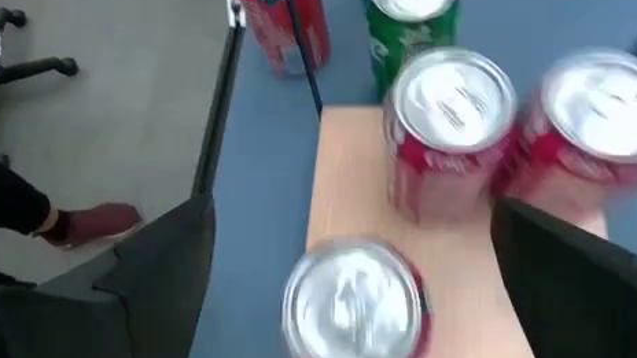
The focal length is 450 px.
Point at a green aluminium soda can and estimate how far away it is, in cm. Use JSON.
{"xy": [413, 8], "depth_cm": 28.5}
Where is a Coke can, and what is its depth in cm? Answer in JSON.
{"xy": [356, 314], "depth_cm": 17.1}
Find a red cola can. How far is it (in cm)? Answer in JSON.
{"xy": [603, 124], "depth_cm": 19.1}
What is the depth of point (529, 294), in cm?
8.9
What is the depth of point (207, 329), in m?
0.334
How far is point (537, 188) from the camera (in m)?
0.225
